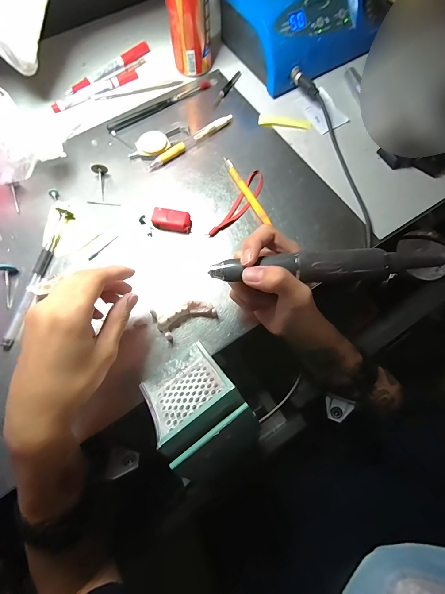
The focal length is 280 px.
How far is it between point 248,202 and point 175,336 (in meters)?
0.19

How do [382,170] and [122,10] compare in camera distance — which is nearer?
[382,170]

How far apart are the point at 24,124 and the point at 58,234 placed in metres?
0.19

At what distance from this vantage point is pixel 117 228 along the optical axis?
336mm

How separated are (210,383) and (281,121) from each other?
0.38 m

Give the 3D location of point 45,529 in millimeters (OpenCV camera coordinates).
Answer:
(-145, 190, 226)

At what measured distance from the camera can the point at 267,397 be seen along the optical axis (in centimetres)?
38.6

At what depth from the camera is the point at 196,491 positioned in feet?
1.17

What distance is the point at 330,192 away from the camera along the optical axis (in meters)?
0.36

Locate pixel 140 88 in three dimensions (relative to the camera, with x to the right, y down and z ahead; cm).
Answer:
(-12.3, -31.3, 41.5)

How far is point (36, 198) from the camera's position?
1.146ft

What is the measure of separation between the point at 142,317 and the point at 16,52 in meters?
0.34

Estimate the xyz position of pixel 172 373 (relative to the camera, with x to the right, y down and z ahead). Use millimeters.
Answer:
(-50, 77, 278)

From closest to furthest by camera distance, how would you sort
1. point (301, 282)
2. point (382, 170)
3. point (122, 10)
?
point (301, 282) → point (382, 170) → point (122, 10)

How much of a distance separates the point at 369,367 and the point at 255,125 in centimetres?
35.8

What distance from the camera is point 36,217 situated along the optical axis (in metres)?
0.34

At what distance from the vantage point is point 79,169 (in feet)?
1.20

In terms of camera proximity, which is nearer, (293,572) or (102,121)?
(293,572)

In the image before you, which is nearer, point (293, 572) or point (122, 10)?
point (293, 572)

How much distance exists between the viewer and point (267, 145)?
38.3 cm

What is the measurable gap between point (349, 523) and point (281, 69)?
611 mm

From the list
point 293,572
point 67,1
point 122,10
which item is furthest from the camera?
point 122,10

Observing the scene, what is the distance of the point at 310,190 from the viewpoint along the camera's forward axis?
0.36 m
